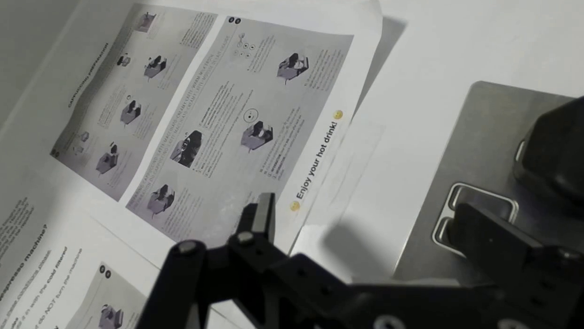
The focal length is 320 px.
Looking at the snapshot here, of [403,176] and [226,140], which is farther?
[226,140]

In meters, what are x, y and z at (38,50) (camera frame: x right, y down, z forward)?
(-0.285, -0.129, 0.360)

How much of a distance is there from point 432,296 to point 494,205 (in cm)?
9.8

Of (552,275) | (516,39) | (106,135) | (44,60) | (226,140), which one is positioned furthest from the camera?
(44,60)

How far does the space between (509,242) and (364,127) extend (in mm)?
100

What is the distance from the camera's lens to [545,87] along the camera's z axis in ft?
0.541

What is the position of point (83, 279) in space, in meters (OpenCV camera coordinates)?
(-0.158, 0.087, 0.242)

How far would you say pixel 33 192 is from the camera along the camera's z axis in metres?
0.298

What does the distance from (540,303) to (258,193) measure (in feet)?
0.503

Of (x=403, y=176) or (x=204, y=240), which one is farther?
(x=204, y=240)

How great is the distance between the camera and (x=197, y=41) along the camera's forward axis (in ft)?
0.900

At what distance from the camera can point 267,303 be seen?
0.324 ft

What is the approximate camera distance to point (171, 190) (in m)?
0.235

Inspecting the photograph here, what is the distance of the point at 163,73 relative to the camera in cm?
27.8

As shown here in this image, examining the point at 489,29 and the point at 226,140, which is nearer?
the point at 489,29

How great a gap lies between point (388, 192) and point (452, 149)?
40mm

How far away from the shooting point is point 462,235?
146mm

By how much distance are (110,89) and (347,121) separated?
0.762ft

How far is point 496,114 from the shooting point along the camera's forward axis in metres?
0.170

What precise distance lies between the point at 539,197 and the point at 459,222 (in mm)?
39

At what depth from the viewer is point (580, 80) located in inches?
6.31

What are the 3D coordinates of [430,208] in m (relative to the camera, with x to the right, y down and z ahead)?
(0.072, 0.023, 0.167)

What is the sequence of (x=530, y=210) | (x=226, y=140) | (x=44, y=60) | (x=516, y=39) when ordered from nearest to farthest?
(x=530, y=210), (x=516, y=39), (x=226, y=140), (x=44, y=60)
